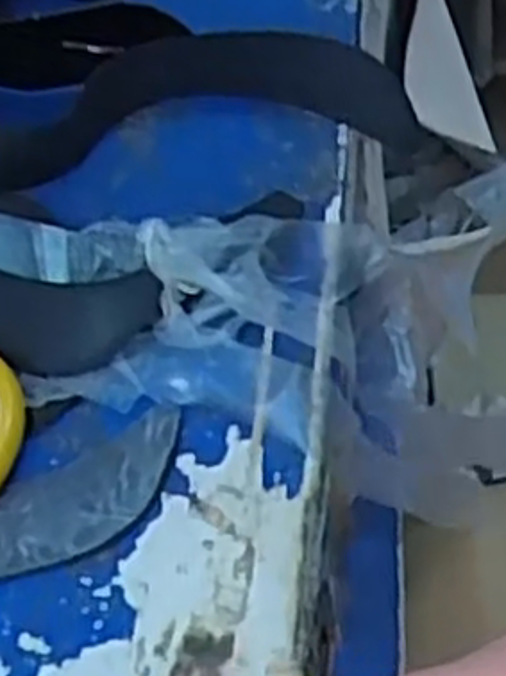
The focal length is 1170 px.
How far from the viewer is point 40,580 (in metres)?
0.38

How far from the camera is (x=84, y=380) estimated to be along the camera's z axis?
0.42 meters

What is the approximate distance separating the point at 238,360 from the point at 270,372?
0.01 metres

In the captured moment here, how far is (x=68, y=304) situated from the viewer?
41.7cm

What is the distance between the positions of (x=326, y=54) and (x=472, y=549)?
0.21m

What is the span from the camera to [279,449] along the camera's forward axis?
393 millimetres

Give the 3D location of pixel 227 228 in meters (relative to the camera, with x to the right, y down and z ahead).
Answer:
(-0.008, -0.038, 0.414)

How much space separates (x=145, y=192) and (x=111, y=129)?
0.05 meters

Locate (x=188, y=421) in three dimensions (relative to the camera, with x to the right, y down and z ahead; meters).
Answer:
(-0.022, 0.029, 0.403)

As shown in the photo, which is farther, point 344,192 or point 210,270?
point 344,192

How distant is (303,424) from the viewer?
15.61 inches

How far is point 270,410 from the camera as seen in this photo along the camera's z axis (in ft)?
1.31

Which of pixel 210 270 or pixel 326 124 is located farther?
pixel 326 124

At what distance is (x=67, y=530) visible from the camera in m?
0.38

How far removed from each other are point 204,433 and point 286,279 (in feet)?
0.21

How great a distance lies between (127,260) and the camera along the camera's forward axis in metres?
0.42

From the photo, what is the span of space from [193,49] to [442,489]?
0.20m

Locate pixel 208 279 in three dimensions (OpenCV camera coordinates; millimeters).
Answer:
(-15, -20, 402)

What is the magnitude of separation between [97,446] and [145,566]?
0.05 metres

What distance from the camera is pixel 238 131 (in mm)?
478
